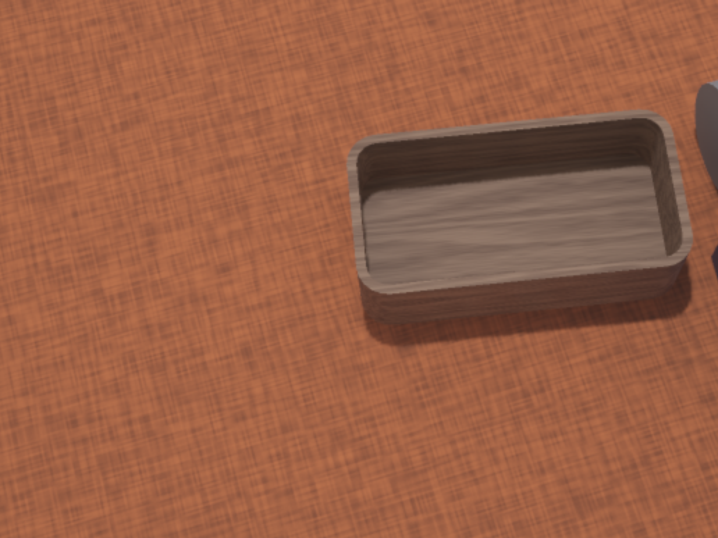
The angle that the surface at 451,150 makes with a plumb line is 0°.
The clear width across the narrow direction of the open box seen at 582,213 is 89 millimeters.
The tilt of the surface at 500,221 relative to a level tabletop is 0°.
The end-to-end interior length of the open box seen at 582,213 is 180 millimeters.
